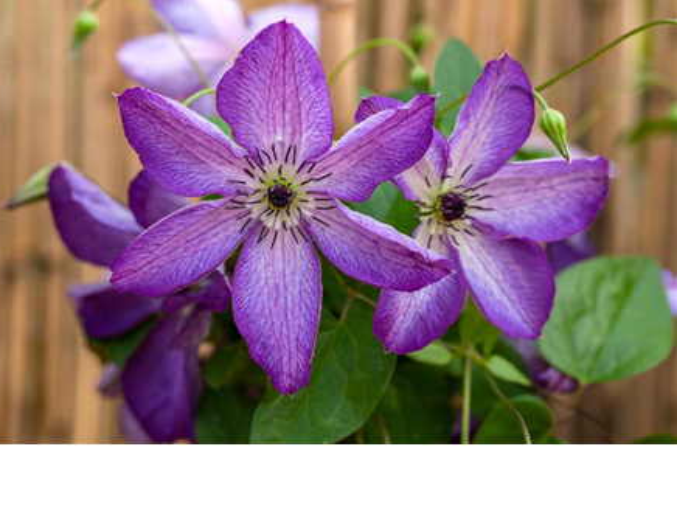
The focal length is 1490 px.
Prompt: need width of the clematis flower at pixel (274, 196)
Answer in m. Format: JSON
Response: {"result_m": 0.089}

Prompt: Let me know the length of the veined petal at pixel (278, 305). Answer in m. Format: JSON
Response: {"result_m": 0.043}

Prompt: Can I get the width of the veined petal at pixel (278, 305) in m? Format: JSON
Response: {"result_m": 0.023}

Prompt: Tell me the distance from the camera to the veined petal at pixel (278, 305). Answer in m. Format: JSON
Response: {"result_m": 0.394}

